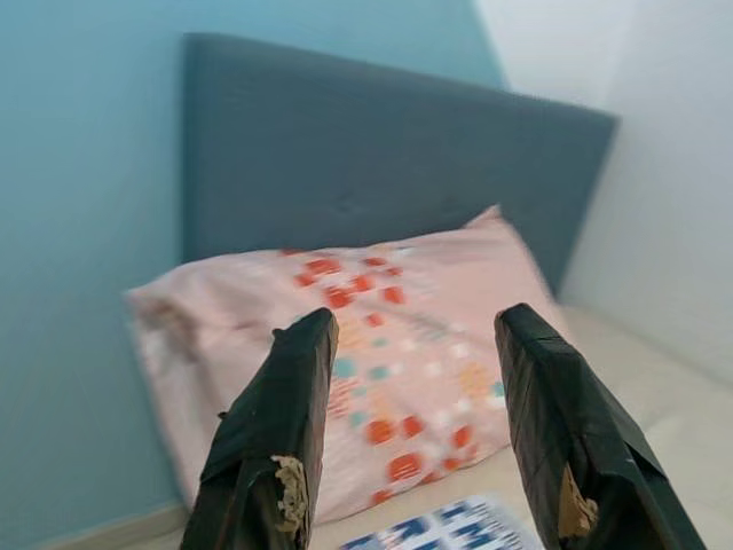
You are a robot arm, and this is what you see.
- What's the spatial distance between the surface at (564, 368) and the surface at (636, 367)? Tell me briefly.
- Between the surface at (564, 368) and the surface at (636, 367), the distance is 936 millimetres.
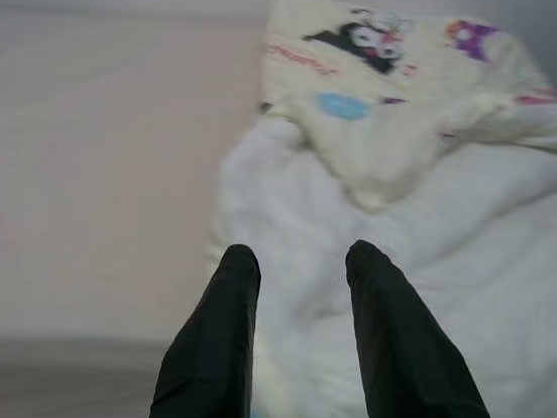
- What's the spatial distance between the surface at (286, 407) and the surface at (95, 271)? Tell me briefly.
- Between the surface at (286, 407) and the surface at (95, 271), the distance is 301 millimetres.
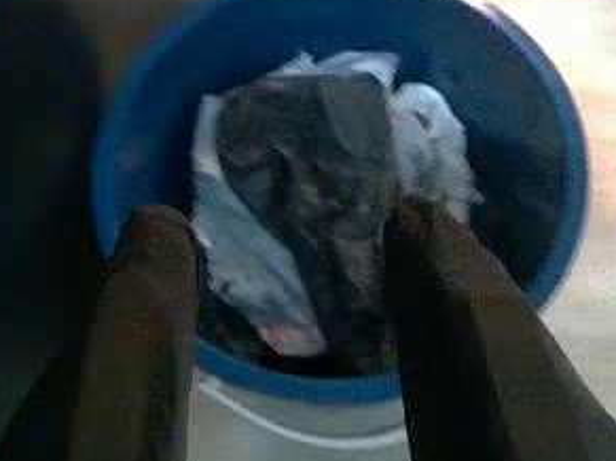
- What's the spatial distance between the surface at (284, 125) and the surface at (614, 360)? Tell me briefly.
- Between the surface at (284, 125) and the surface at (614, 360), the distance is 338 millimetres.
